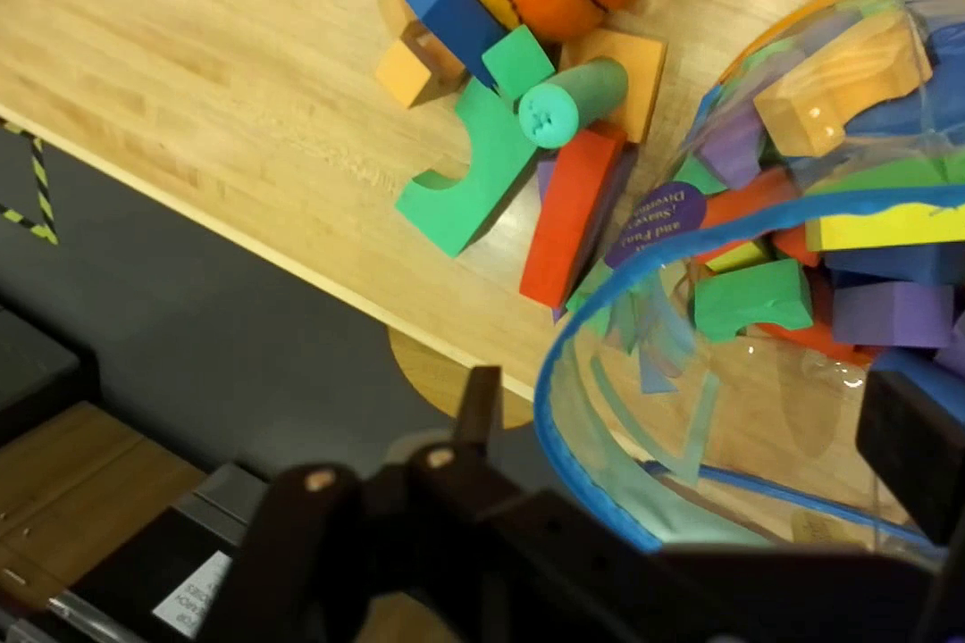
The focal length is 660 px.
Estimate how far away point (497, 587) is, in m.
0.09
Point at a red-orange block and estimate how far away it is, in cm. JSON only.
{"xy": [587, 157], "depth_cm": 46.9}
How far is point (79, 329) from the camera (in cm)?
270.9
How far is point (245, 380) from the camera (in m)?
2.46
